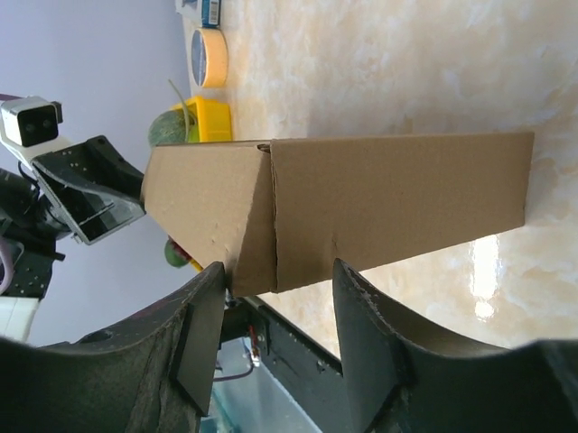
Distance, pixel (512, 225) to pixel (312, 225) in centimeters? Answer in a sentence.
The distance is about 15 cm.

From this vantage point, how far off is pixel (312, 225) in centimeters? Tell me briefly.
15 cm, roughly.

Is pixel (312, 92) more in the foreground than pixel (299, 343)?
yep

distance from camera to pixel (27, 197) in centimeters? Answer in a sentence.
I'd estimate 40 cm.

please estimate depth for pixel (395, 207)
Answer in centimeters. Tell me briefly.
Approximately 17 cm.

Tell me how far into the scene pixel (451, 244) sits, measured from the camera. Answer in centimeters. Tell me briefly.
Looks like 19 cm.

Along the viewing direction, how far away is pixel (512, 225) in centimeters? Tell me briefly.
Maybe 22 cm.

